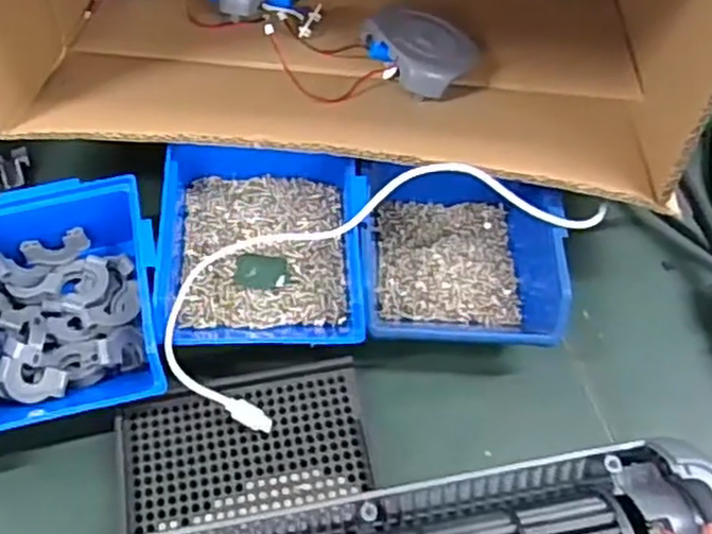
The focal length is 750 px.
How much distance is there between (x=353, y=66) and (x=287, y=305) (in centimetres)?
17.9

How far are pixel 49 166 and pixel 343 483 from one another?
11.90 inches

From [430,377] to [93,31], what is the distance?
0.35 metres

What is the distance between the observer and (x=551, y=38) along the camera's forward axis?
1.851 feet

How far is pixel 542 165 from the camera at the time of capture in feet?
1.58

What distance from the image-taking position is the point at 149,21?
55.2 centimetres

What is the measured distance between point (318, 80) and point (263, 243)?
0.12 m

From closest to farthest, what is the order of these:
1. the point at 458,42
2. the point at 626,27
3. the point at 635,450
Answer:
the point at 635,450 < the point at 458,42 < the point at 626,27

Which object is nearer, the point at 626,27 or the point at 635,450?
the point at 635,450

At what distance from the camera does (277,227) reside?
0.48 metres

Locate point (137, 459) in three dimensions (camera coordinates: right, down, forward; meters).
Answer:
(-0.120, 0.102, 0.416)

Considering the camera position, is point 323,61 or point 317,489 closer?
point 317,489

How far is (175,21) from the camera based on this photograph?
55.1 centimetres

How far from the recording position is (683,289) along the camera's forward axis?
50.6 cm

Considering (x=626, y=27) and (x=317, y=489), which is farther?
(x=626, y=27)

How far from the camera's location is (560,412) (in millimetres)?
461

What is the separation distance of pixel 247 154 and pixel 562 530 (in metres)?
0.27

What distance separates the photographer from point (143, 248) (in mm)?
418

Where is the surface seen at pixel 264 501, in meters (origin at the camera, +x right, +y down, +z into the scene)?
(-0.050, 0.119, 0.412)

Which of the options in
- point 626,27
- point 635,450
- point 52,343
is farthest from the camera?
point 626,27

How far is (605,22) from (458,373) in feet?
0.99

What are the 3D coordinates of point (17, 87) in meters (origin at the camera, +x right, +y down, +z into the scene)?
(-0.223, -0.117, 0.462)

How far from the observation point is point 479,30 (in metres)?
0.57
